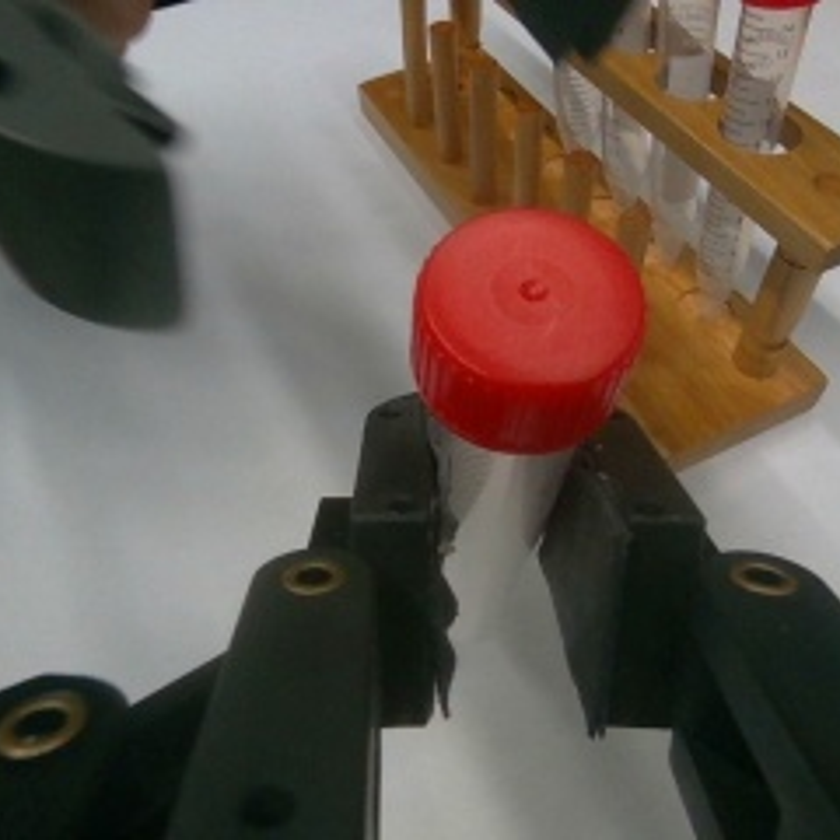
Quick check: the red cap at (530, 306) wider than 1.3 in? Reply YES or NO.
NO.
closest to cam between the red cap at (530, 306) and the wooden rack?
The red cap.
